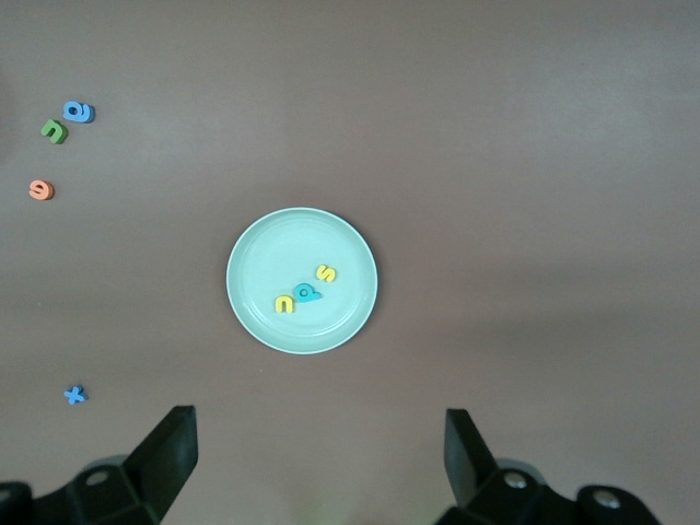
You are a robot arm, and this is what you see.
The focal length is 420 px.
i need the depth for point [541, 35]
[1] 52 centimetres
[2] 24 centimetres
1

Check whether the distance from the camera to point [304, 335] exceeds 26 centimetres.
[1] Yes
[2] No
1

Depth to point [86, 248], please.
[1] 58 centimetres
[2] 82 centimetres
1

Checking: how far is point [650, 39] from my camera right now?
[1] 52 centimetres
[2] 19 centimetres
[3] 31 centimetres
1

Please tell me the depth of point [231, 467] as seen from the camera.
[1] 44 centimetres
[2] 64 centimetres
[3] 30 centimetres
2

